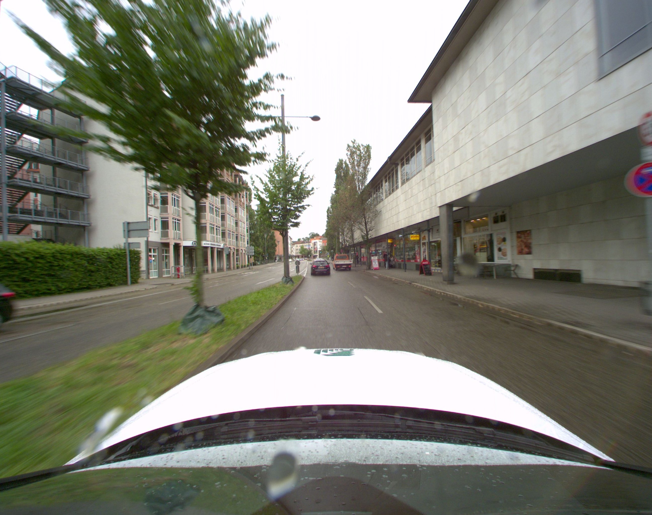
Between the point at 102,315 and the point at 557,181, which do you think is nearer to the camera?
the point at 102,315

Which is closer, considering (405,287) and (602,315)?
(602,315)

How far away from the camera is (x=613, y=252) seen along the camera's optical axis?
8.59 m

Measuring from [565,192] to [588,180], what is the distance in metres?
1.39

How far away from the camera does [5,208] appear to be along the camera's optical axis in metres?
22.9

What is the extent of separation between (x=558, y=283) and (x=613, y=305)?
14.7 ft

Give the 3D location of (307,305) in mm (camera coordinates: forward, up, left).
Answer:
(7986, -1585, 746)

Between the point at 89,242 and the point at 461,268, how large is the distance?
117 feet

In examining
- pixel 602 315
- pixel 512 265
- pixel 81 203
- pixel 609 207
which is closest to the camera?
pixel 602 315

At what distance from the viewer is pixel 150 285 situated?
59.6ft

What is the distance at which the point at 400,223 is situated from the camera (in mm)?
21212

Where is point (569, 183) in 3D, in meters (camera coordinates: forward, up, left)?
(9.03, 2.65, -8.86)

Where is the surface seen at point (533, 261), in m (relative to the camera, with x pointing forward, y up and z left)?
(11.59, -0.27, -9.66)

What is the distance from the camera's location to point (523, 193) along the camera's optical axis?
1035 centimetres

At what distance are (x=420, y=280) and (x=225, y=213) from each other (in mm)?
35289

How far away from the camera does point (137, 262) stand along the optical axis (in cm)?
1938

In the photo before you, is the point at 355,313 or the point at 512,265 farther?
the point at 512,265

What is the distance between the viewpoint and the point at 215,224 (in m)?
34.9

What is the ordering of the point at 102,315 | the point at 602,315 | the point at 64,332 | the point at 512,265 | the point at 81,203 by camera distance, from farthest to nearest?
the point at 81,203
the point at 512,265
the point at 102,315
the point at 64,332
the point at 602,315

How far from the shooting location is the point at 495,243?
1386 cm

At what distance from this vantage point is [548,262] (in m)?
10.9

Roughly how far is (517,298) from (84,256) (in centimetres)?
2271

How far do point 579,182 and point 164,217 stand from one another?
3365 centimetres
